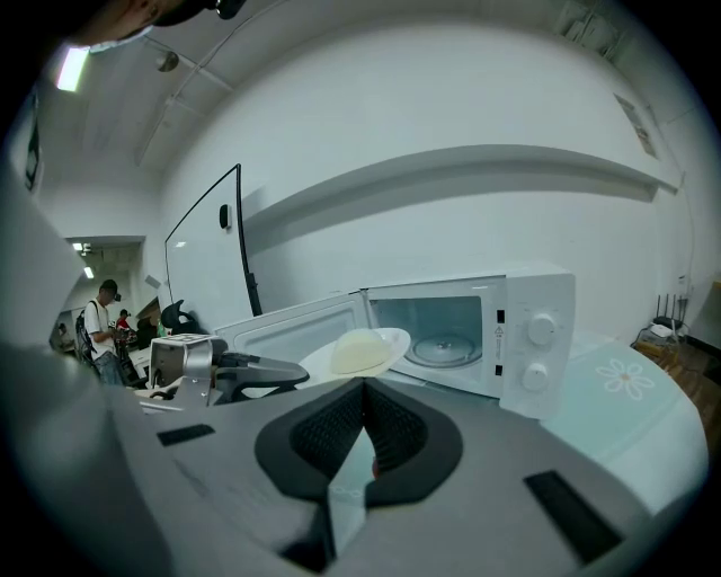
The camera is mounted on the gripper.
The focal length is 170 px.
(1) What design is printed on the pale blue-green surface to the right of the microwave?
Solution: A white flower
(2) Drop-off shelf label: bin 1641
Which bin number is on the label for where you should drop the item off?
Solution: The label says bin 1641.
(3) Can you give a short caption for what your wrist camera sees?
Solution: Robot grippers beside an open microwave
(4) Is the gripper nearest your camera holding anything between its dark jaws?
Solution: No, the jaws nearest your camera don't appear to be holding anything.
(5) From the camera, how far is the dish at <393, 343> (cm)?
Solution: 23.2cm from the camera.
